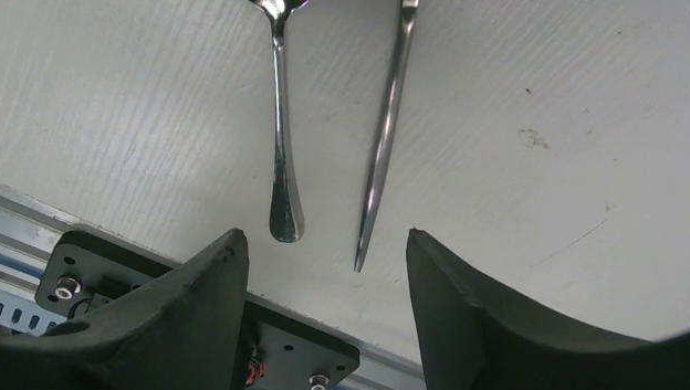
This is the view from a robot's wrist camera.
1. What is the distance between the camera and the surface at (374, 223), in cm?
Close to 24.8 cm.
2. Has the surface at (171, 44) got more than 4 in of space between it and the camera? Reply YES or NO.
YES
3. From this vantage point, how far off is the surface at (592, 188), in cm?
I'd say 23.2 cm.
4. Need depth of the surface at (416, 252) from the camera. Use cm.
About 13.3 cm.
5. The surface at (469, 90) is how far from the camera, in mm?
About 199 mm.
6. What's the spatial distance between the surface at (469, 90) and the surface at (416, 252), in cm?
roughly 9.5 cm
